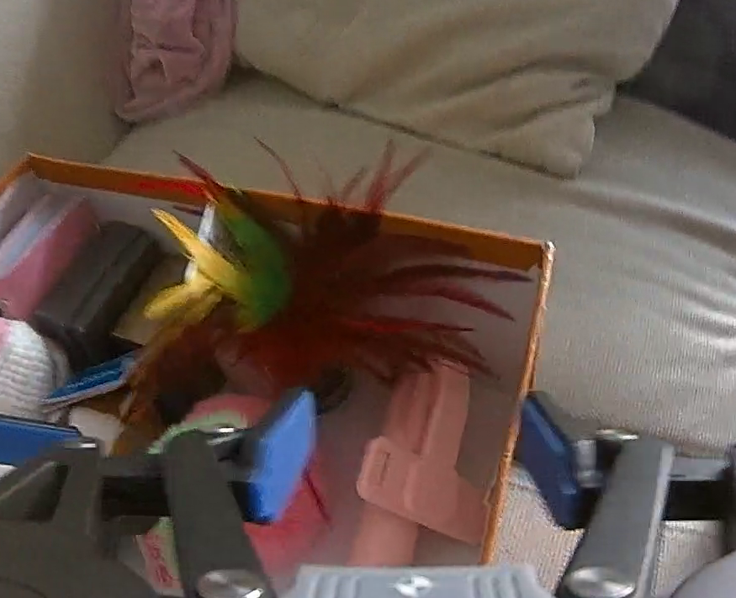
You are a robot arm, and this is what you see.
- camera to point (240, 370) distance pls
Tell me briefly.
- 280 mm, roughly.
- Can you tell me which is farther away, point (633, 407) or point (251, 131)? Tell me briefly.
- Point (251, 131), by depth.
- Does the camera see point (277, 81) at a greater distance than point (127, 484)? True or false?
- True
